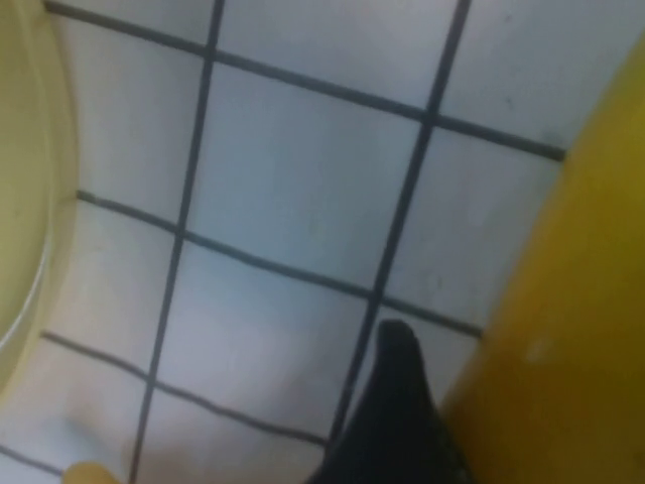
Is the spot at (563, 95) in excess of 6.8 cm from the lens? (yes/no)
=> Yes.
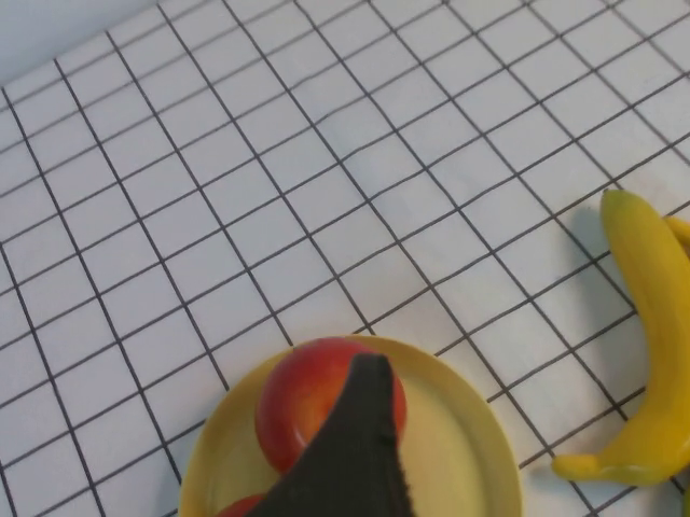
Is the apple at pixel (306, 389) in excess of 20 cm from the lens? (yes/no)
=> Yes.
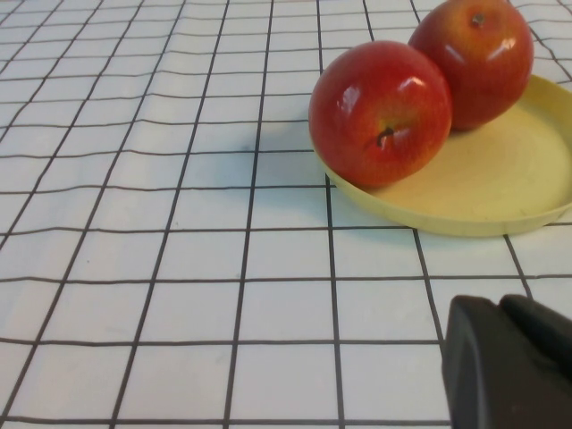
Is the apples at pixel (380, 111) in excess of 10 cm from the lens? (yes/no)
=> Yes.
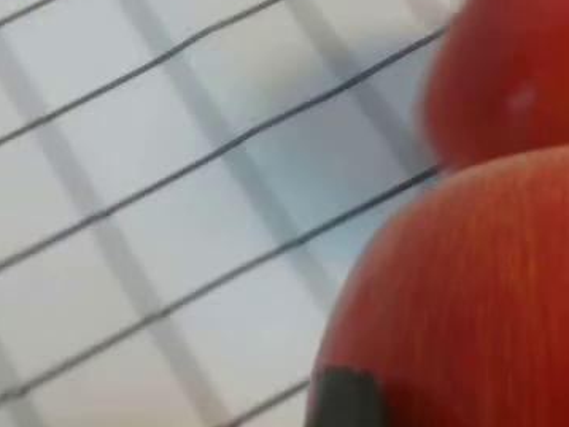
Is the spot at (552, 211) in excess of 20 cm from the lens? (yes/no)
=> No.
